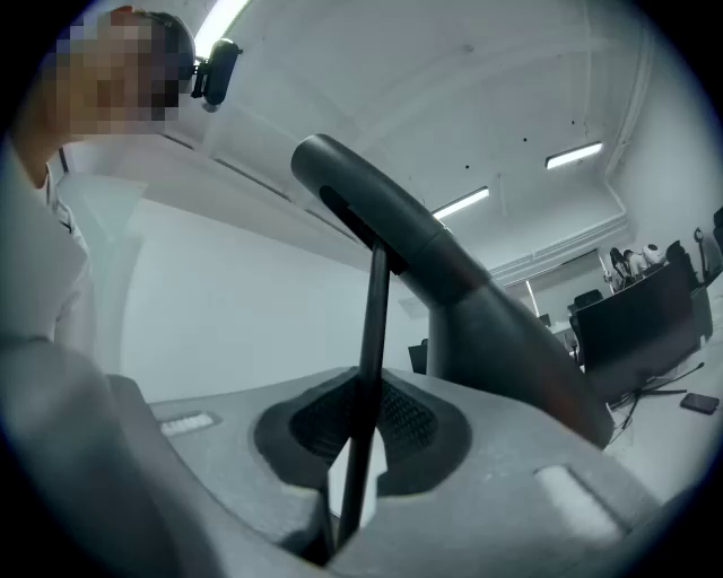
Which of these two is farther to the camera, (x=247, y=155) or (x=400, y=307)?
(x=400, y=307)

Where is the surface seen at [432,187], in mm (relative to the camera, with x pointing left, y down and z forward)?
(-1165, -1670, 2578)

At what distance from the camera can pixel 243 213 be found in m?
1.751

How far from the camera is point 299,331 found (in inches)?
64.95

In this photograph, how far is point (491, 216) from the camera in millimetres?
2941

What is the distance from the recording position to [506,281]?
2.890m

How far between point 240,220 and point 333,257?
1469 millimetres

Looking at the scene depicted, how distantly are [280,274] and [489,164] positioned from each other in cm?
348.6

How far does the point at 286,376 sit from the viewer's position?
4.448 feet

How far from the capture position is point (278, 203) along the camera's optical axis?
220.9 cm

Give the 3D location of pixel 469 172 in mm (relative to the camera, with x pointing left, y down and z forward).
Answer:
(-1733, -1867, 2242)

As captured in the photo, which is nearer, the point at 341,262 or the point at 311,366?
the point at 311,366

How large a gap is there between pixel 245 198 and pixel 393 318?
306.3 cm

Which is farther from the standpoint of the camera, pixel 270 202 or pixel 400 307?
pixel 400 307

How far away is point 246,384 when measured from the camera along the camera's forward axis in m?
1.084

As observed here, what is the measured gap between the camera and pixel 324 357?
173.9cm

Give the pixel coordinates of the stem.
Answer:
[371,338]

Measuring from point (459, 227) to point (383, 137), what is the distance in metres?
2.492
